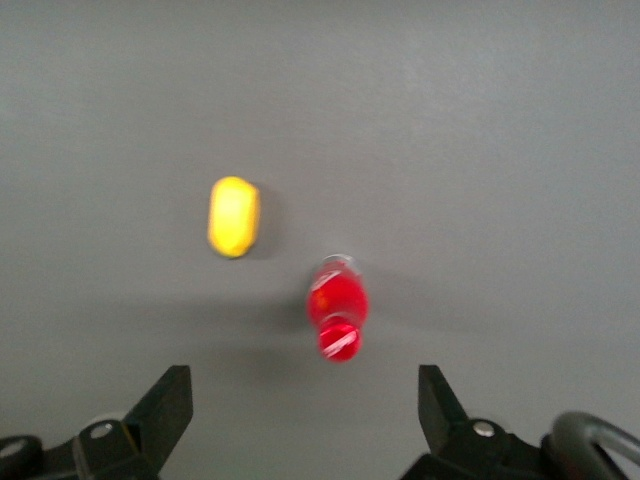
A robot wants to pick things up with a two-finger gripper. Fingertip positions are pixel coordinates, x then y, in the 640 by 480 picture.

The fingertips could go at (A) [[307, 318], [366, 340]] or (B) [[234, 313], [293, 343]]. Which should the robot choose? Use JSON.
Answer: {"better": "A", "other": "misses"}

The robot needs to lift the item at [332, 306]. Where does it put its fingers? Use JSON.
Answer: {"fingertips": [[305, 290], [364, 364]]}

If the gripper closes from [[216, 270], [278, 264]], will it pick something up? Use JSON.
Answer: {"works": false, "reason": "misses"}

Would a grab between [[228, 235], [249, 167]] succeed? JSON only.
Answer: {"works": false, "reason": "finger_hits_object"}

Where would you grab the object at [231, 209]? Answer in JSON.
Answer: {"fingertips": [[209, 212], [267, 218]]}

